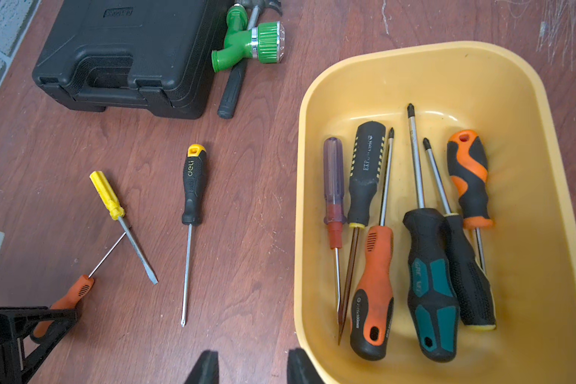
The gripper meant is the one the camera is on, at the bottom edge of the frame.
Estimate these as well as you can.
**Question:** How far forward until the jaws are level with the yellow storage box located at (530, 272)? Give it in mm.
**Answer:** 79

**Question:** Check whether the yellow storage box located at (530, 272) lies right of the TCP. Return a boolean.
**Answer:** true

